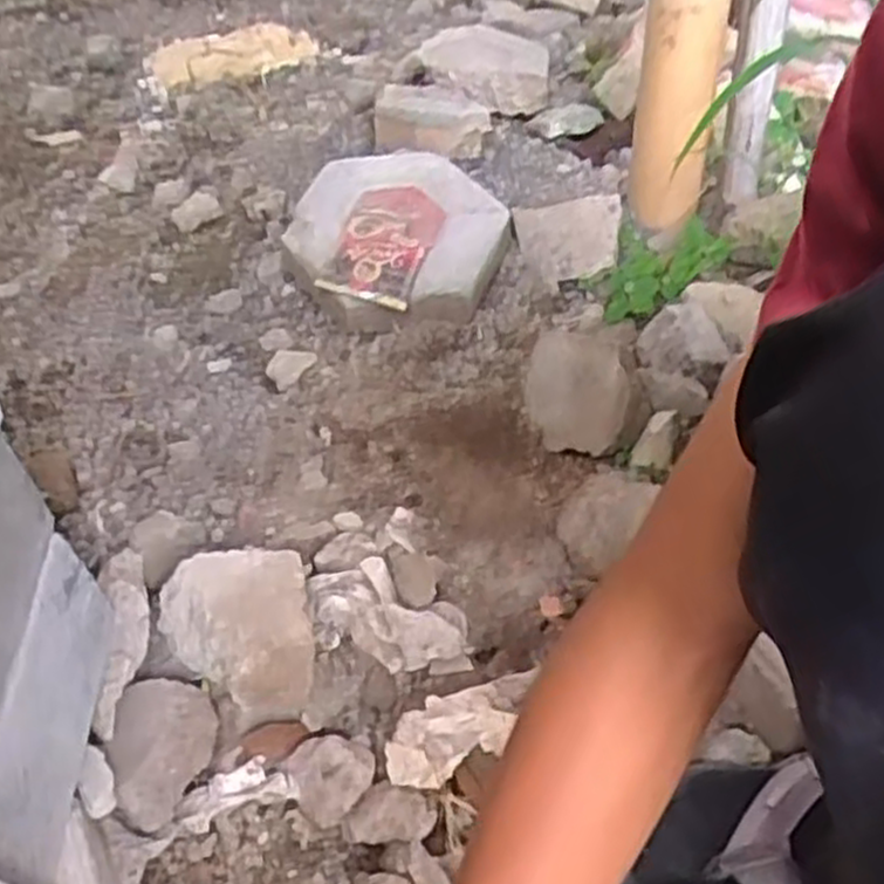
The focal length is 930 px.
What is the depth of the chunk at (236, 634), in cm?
64.2
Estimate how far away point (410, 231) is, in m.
0.895
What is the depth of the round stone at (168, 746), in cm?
63.1
